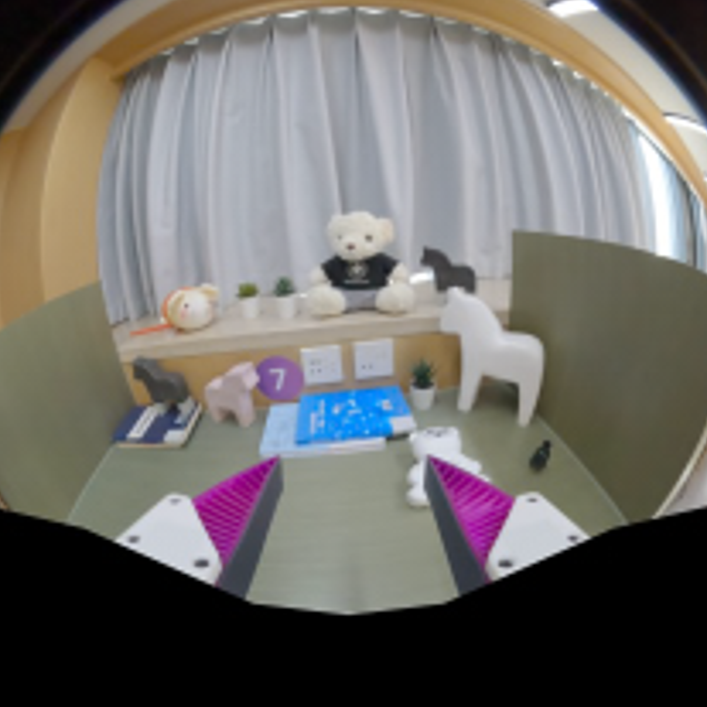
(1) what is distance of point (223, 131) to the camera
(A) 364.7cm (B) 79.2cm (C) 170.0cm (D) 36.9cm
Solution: B
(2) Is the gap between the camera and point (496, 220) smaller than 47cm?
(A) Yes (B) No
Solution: B
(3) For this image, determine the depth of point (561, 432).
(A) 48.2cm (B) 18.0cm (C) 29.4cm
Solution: A
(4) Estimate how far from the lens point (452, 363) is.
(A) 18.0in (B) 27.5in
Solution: B
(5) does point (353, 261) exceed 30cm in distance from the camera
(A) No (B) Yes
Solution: B
